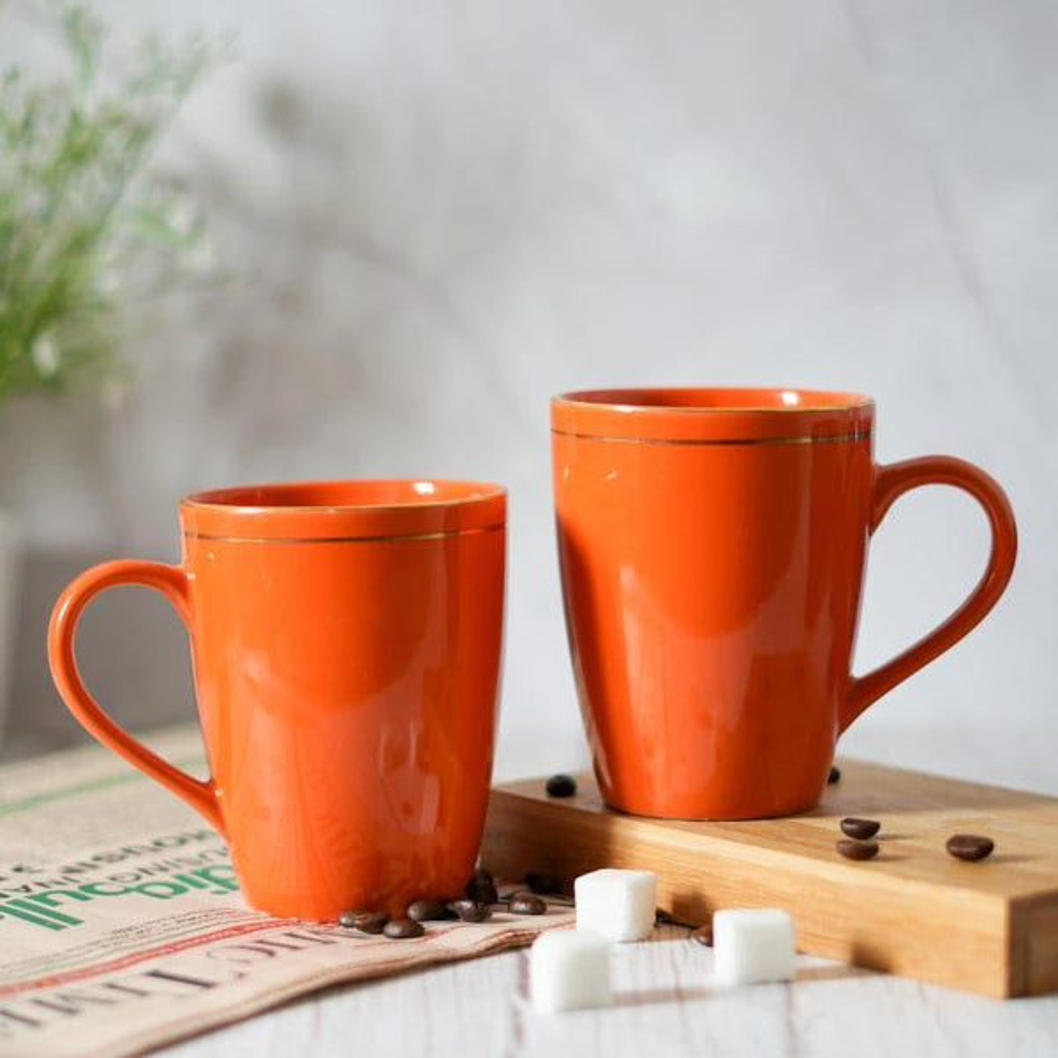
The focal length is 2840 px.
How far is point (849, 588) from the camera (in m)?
0.731
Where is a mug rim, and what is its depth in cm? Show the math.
Position in the image: (244, 492)
Endpoints: (180, 503), (505, 489)
Size in pixels = sqrt((505 - 180)**2 + (503 - 489)**2) = 325 px
Physical size ~ 8.3 cm
Depth = focal length * physical size / size in pixels = 2840 * 8.3 / 325 = 72.5 cm
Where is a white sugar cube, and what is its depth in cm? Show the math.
Position in the image: (753, 946)
Endpoints: (713, 940), (792, 949)
Size in pixels = sqrt((792 - 713)**2 + (949 - 940)**2) = 80 px
Physical size ~ 1.9 cm
Depth = focal length * physical size / size in pixels = 2840 * 1.9 / 80 = 67.5 cm
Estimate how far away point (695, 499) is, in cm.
71.3
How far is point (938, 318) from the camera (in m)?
0.948
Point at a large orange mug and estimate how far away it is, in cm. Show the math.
Position in the image: (732, 588)
Endpoints: (697, 817), (760, 390)
Size in pixels = sqrt((760 - 697)**2 + (817 - 390)**2) = 432 px
Physical size ~ 11.0 cm
Depth = focal length * physical size / size in pixels = 2840 * 11.0 / 432 = 72.3 cm
